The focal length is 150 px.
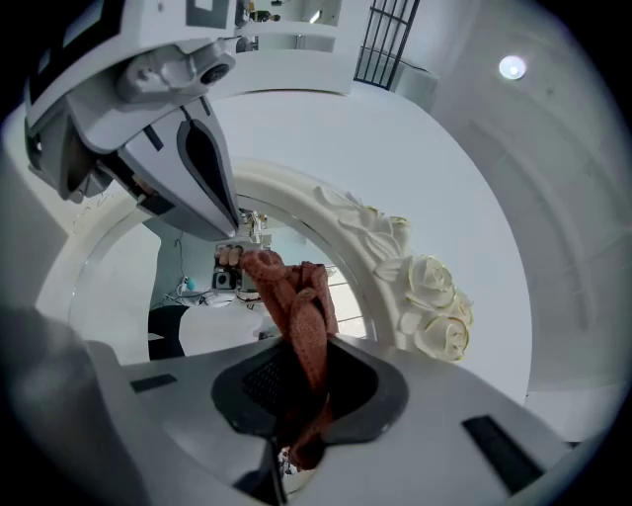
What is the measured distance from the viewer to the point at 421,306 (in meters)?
0.104

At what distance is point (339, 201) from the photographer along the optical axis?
0.151m

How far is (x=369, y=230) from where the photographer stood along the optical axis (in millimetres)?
135

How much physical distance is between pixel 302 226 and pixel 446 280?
0.535 ft

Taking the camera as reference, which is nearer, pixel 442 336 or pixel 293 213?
pixel 442 336

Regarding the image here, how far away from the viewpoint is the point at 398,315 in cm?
11.1

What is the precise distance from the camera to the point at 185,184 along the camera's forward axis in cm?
6.1

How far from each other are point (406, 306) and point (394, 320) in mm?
15

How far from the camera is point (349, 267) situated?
0.157 metres

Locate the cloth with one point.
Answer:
(297, 316)

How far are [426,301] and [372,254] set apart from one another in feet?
0.200

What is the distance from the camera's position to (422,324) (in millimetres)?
100

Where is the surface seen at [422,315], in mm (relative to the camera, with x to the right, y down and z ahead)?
(86, 49, 102)

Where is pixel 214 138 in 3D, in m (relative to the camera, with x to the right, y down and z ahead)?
(-0.075, -0.087, 0.081)

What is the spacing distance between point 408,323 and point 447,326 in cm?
3.3

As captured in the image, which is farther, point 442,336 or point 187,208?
point 442,336

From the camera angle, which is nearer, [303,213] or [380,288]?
[380,288]

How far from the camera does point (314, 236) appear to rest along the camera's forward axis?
0.598 feet
